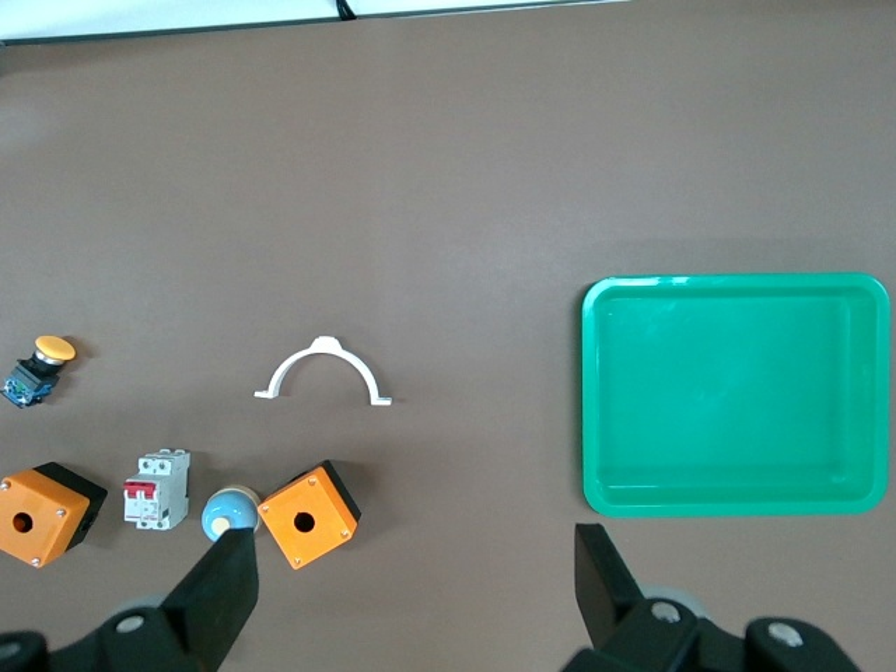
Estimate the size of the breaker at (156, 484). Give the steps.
Real size ≈ 8.0 cm
Edges: (155, 529), (157, 452)
Size in pixels = √((157 - 155)² + (529 - 452)²) = 77 px
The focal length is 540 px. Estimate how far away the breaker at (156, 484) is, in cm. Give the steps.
Distance from the camera = focal length × real size / size in pixels = 540 × 8.0 / 77 = 56.1 cm
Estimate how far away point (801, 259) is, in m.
0.61
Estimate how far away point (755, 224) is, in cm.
60.7
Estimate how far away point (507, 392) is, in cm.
61.6
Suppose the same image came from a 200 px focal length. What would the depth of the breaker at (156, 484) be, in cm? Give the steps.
Distance from the camera = focal length × real size / size in pixels = 200 × 8.0 / 77 = 20.8 cm
